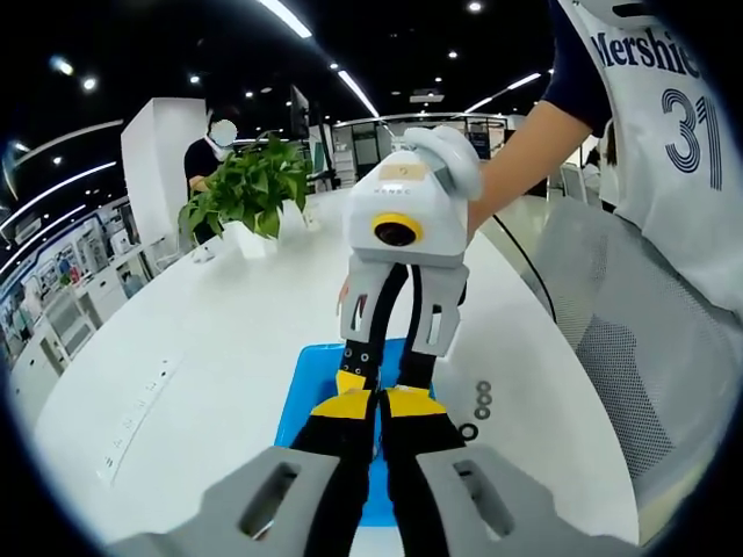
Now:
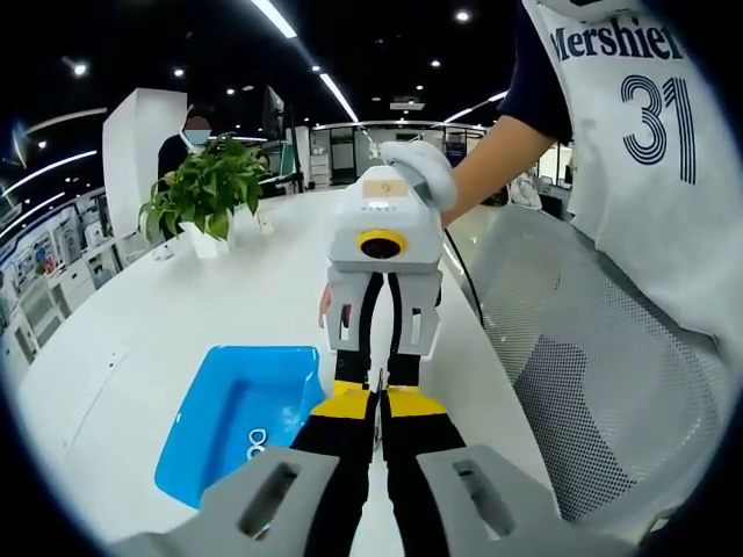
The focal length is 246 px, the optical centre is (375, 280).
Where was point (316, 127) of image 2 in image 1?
[337, 124]
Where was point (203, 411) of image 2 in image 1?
[299, 413]
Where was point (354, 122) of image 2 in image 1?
[375, 117]
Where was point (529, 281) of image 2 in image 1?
[583, 268]
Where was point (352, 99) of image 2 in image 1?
[371, 94]
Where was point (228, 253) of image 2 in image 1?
[276, 252]
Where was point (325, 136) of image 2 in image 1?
[347, 132]
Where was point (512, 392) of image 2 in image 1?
[579, 368]
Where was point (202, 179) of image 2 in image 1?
[248, 177]
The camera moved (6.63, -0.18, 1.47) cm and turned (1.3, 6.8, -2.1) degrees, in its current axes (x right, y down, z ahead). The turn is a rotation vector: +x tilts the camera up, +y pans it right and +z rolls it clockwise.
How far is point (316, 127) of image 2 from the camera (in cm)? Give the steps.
Same point in image 1: (337, 124)
Lens distortion: too large to triangulate
Estimated depth ~ 520.4 cm
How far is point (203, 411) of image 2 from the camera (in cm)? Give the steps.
Same point in image 1: (299, 413)
Lens distortion: too large to triangulate
Estimated depth ~ 16.3 cm
